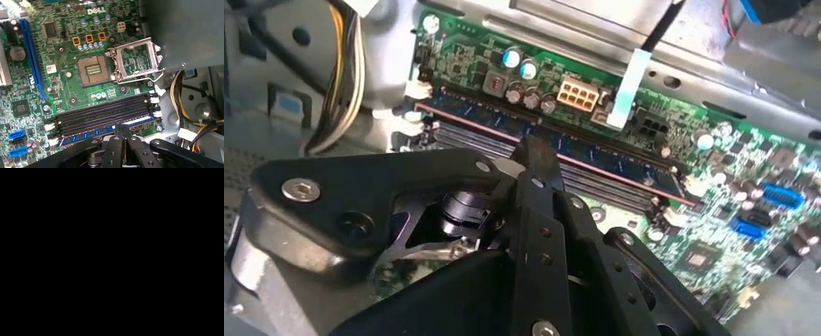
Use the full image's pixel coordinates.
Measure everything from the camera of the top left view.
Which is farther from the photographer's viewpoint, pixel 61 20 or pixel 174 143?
pixel 174 143

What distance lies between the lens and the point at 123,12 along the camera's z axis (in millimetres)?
206

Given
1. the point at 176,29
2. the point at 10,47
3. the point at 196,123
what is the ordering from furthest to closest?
the point at 196,123
the point at 10,47
the point at 176,29

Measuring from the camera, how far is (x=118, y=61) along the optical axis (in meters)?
0.201

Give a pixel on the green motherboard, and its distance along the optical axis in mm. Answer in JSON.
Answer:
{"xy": [70, 94], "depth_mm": 200}

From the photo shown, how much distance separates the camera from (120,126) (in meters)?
0.152

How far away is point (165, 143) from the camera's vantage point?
4.18 inches

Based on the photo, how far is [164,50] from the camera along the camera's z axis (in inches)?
7.07

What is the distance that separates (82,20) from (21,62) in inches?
4.09

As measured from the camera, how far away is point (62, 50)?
0.197 metres

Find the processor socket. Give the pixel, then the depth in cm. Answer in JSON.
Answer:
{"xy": [91, 70], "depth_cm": 20.2}

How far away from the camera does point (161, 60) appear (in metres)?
0.191

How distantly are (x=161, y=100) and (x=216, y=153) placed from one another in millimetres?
99

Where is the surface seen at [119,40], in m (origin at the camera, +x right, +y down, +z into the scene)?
(0.010, -0.067, 0.206)

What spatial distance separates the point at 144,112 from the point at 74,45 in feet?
0.461

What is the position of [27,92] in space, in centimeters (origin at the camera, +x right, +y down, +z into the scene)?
(-11.9, 0.9, 19.3)

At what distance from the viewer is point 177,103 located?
22.2 cm

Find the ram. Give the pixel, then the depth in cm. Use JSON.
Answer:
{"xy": [101, 131], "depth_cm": 18.7}

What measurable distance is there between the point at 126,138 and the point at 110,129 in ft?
0.224
